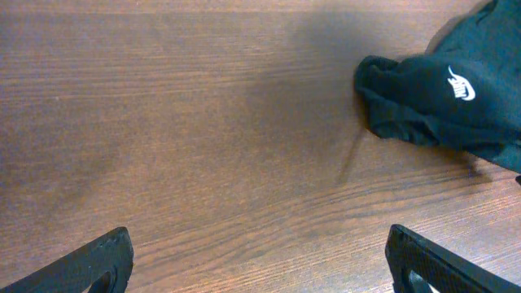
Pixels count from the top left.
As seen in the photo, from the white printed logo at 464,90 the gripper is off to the left.
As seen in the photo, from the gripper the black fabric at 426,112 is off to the right.
